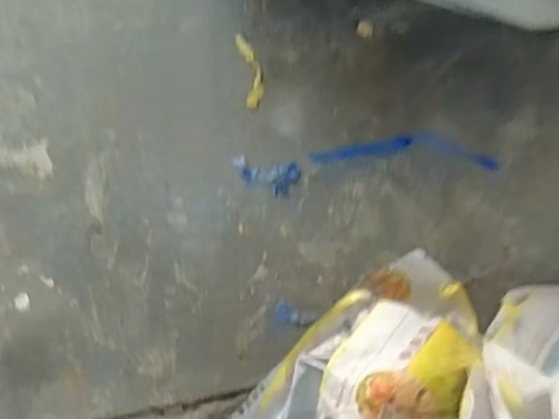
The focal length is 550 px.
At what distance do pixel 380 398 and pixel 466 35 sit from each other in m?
0.804

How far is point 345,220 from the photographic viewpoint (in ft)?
3.335

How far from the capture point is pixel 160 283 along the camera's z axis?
38.97 inches

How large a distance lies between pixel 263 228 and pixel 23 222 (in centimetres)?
44.5

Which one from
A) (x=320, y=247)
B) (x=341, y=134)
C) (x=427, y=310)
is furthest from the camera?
(x=341, y=134)

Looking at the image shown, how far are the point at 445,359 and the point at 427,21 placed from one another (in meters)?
0.772

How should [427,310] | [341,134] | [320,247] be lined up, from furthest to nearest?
[341,134]
[320,247]
[427,310]

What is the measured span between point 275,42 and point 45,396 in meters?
0.797

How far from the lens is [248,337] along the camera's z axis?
95.9 centimetres

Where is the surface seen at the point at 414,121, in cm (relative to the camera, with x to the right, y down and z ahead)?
(28.2, -18.5, 115.8)

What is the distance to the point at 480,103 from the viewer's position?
1.138m

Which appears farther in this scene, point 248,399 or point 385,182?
point 385,182

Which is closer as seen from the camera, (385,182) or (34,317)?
(34,317)

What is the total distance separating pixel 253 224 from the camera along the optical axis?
1.028 m

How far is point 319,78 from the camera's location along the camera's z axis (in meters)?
1.131

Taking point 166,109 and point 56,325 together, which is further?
point 166,109

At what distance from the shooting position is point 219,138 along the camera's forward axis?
1.113 meters

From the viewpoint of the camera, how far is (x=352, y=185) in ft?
3.465

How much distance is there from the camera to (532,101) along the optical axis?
1.129 metres

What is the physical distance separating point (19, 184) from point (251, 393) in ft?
1.908

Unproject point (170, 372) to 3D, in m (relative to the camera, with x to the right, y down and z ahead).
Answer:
(-0.187, 0.280, 0.936)

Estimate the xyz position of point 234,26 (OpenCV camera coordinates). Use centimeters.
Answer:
(-9.6, -39.0, 116.8)

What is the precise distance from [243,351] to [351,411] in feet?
0.857
